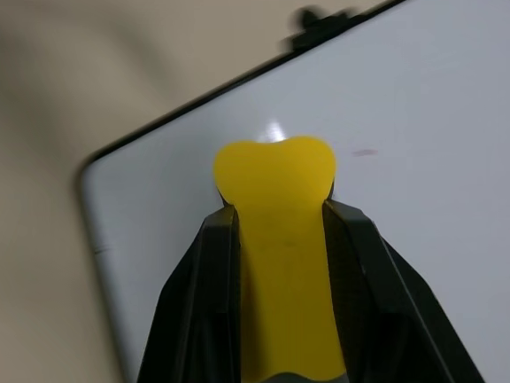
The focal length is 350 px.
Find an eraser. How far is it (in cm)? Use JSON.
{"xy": [279, 239], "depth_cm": 9.5}
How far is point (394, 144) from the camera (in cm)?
12.1
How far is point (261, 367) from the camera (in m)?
0.086
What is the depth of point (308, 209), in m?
0.098
